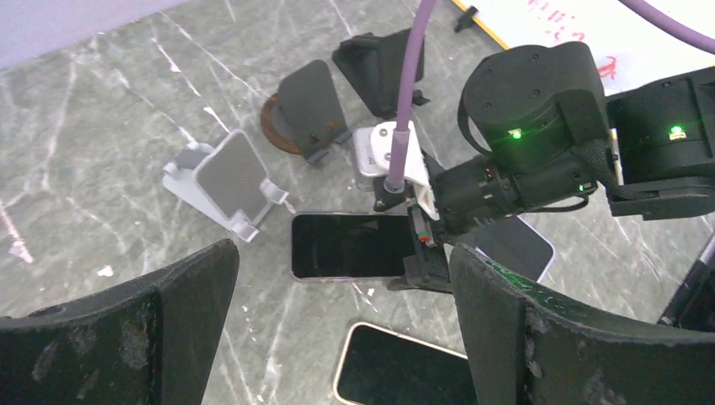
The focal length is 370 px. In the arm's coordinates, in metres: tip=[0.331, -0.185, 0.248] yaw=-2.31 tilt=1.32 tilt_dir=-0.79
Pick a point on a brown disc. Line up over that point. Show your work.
Brown disc: at (274, 135)
Spot straight below the gripper: (307, 319)
Offset right in the picture ≈ -0.053 m
Offset up in the picture ≈ 0.206 m
Picture right, in the arm's axes = (cos(yaw), sin(yaw)) = (cos(-2.31), sin(-2.31)) = (-0.674, -0.739)
Picture up, in the arm's axes = (-sin(yaw), cos(yaw)) = (0.739, -0.674)
Move = offset right × picture right + offset up × picture up = -0.053 × (-0.674, -0.739) + 0.206 × (0.739, -0.674) = (0.188, -0.100) m
New position = tip + move = (0.331, -0.185) + (0.188, -0.100) = (0.519, -0.285) m
Length of the move = √(0.188² + (-0.100)²) = 0.213 m
Lined up before the move (within 0.02 m)? 0.213 ≥ 0.02, so no
